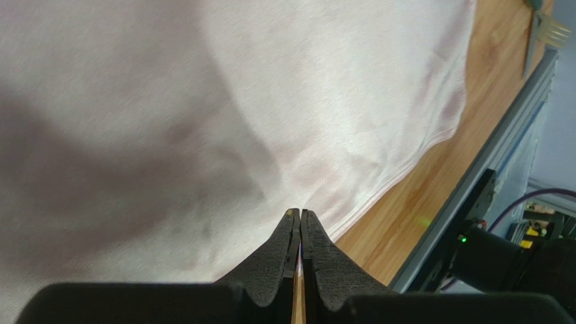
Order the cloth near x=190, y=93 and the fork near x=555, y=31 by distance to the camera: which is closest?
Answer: the cloth
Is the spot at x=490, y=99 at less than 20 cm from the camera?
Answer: nope
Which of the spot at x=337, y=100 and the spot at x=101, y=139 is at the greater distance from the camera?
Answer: the spot at x=337, y=100
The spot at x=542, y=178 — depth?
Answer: 64.2 cm
